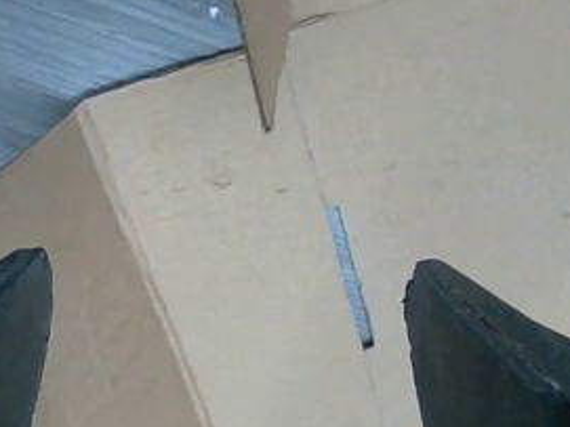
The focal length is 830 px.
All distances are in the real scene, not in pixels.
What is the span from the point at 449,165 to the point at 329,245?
1.85 inches

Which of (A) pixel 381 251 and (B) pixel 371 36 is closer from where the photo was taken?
(B) pixel 371 36

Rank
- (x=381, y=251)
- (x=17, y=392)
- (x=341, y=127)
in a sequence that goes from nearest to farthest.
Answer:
1. (x=17, y=392)
2. (x=341, y=127)
3. (x=381, y=251)

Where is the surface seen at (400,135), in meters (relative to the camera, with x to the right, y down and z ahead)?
(0.036, -0.025, 0.264)

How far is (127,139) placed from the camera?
0.245m

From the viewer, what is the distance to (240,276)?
0.908 ft

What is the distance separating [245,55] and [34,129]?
6.6 centimetres

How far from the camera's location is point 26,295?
132 millimetres

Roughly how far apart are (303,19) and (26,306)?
0.138m

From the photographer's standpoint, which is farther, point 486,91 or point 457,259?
point 457,259

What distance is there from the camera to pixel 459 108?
263mm

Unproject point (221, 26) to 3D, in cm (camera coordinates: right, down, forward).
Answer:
(-1.8, -5.4, 23.7)

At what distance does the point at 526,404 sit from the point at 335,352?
211mm

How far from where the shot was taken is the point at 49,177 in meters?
0.235

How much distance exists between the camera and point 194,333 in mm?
283

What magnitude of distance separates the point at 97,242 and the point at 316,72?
0.278 feet

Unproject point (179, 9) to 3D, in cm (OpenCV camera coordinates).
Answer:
(-3.0, -5.8, 23.2)

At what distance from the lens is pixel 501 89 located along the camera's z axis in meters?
0.263

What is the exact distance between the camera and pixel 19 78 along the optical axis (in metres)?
0.232

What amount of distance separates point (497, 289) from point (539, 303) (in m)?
0.019

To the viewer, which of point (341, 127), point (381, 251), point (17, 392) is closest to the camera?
point (17, 392)

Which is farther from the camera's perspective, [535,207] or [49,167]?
[535,207]

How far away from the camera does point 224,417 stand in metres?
0.303
